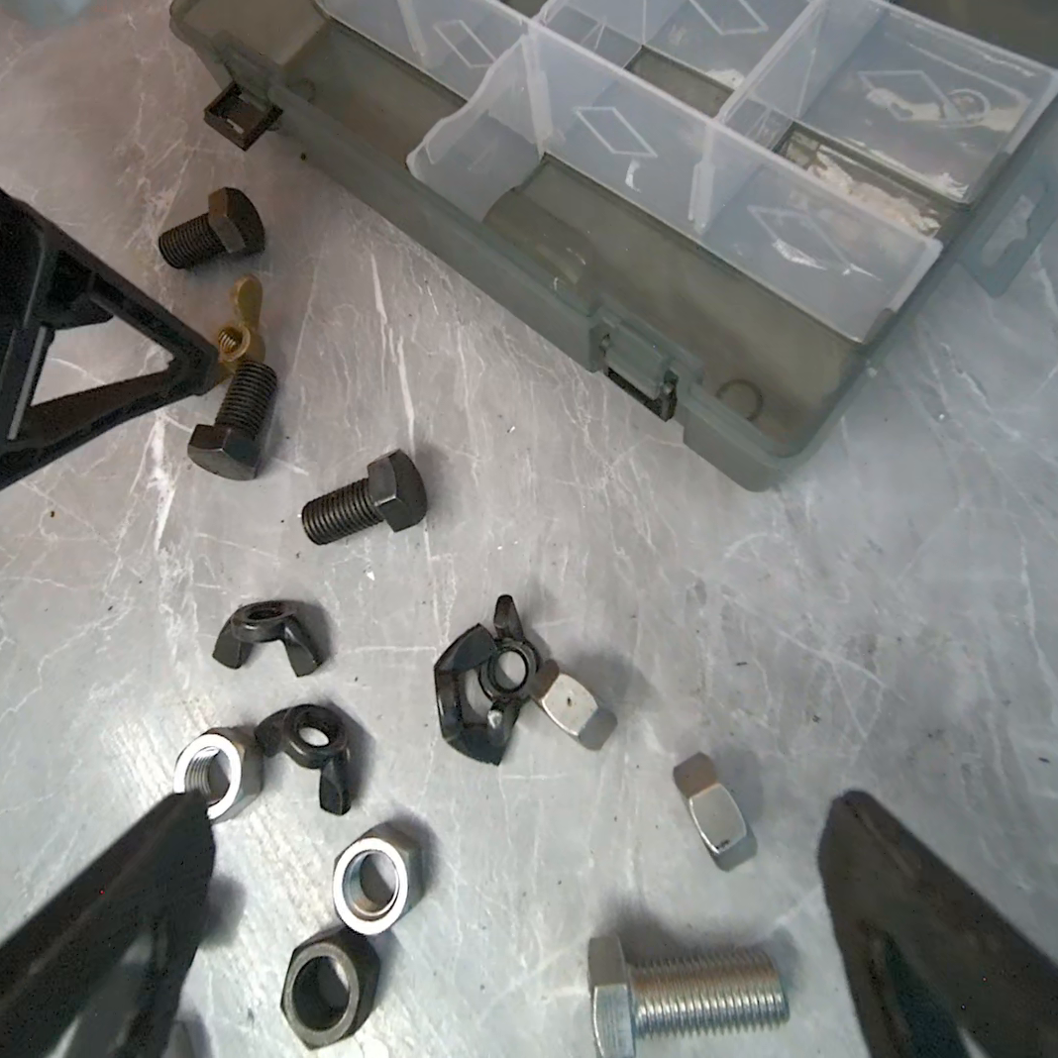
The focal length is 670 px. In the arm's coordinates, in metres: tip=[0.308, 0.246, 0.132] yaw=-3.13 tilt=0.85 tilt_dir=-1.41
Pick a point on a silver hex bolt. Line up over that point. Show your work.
Silver hex bolt: pixel (689, 1006)
Where the gripper would land: (572, 767)
Error right in the image: about 0.029 m
Error up in the image: about -0.050 m
Image right, in the arm's axes = (cos(yaw), sin(yaw)) = (cos(-3.13), sin(-3.13)) = (-1.000, -0.012)
Image up, in the arm's axes = (-sin(yaw), cos(yaw)) = (0.012, -1.000)
Move = error right * image right + error up * image up = 0.029 * (-1.000, -0.012) + (-0.050) * (0.012, -1.000) = (-0.030, 0.050) m
Target = tip + move = (0.308, 0.246) + (-0.030, 0.050) = (0.278, 0.296) m
Distance to move = sqrt((-0.030)^2 + 0.050^2) = 0.058 m
Already lined up (within 0.02 m)? 0.058 >= 0.02, so no
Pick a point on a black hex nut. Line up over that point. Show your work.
Black hex nut: pixel (330, 987)
Where the gripper would land: (572, 767)
Error right in the image: about -0.073 m
Error up in the image: about -0.055 m
Image right, in the arm's axes = (cos(yaw), sin(yaw)) = (cos(-3.13), sin(-3.13)) = (-1.000, -0.012)
Image up, in the arm's axes = (-sin(yaw), cos(yaw)) = (0.012, -1.000)
Move = error right * image right + error up * image up = -0.073 * (-1.000, -0.012) + (-0.055) * (0.012, -1.000) = (0.072, 0.056) m
Target = tip + move = (0.308, 0.246) + (0.072, 0.056) = (0.380, 0.302) m
Distance to move = sqrt(0.072^2 + 0.056^2) = 0.091 m
Already lined up (within 0.02 m)? 0.091 >= 0.02, so no
